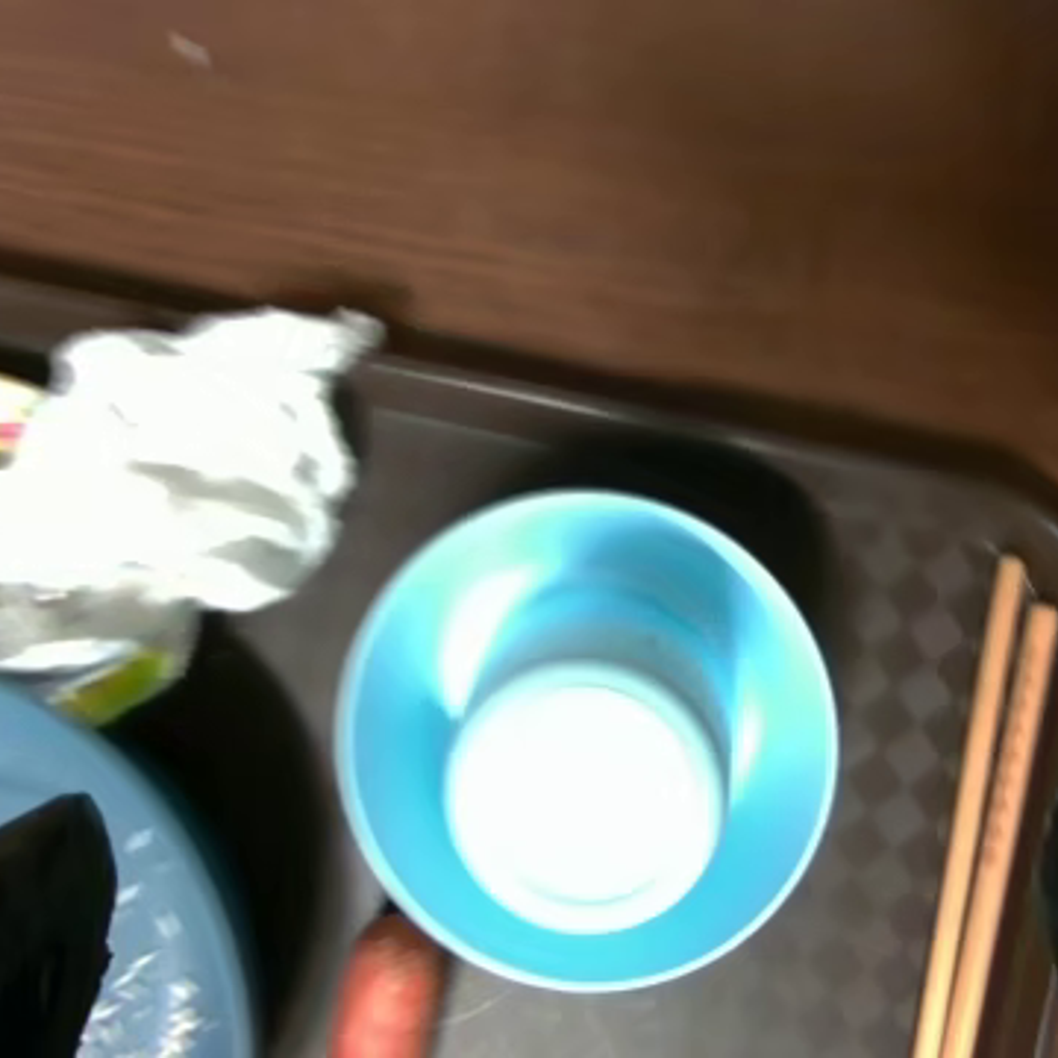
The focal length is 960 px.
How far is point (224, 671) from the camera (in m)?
0.28
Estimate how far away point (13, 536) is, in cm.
25.9
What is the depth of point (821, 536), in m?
0.27
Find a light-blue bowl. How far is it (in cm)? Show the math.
Pixel: (556, 559)
Opposite edges: (408, 564), (763, 919)
Span in pixels = √((763 - 408)² + (919 - 564)²) = 502 px
Real span ≈ 12.0 cm
Distance = focal length × real span / span in pixels = 960 × 12.0 / 502 = 22.9 cm
